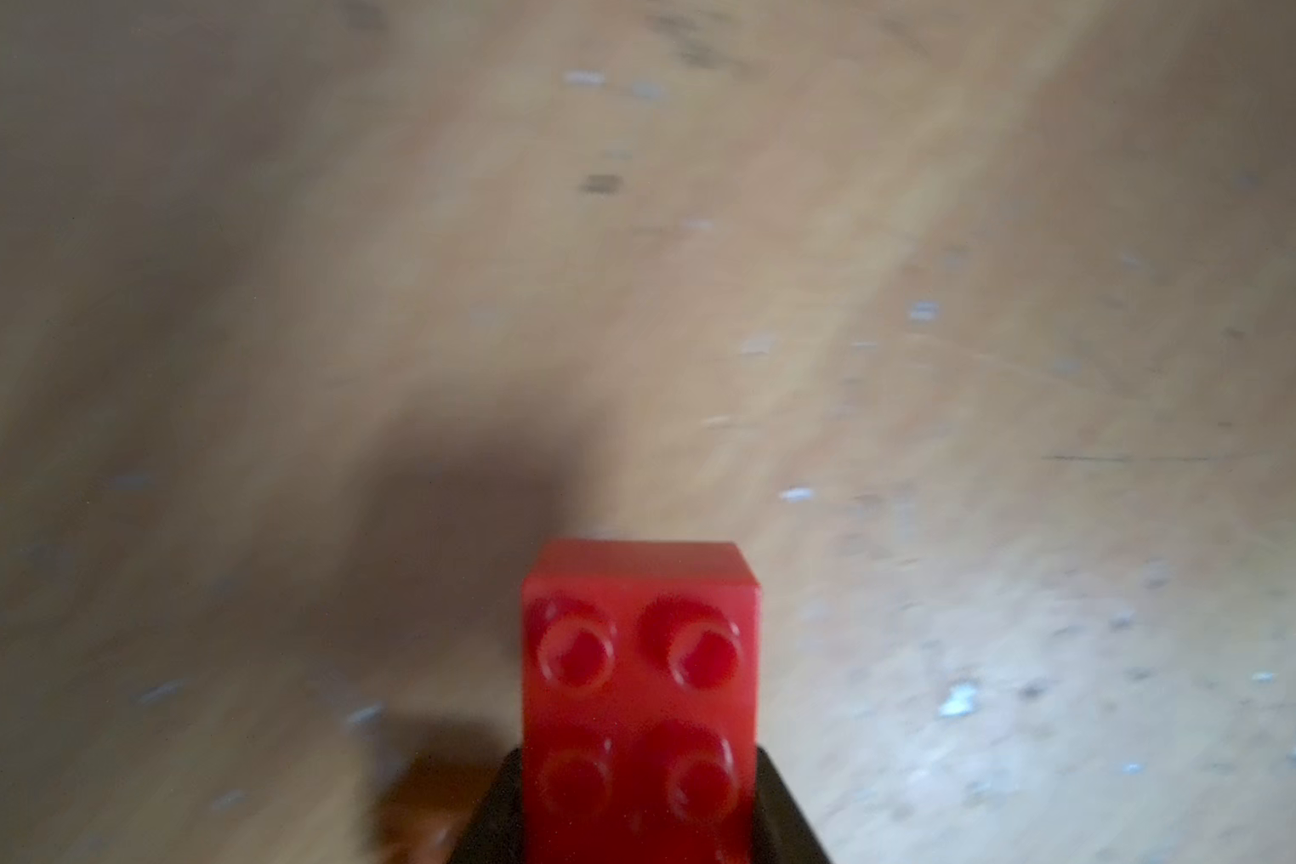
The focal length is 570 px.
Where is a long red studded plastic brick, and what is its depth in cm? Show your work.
Location: (636, 614)
Opposite edges: (524, 746), (754, 746)
Size in pixels = 754 - 524 = 230 px
Physical size ~ 3.1 cm
Distance from the camera = focal length * physical size / size in pixels = 570 * 3.1 / 230 = 7.7 cm
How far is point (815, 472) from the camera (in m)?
0.13
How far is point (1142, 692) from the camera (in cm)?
12.7
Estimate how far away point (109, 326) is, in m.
0.14
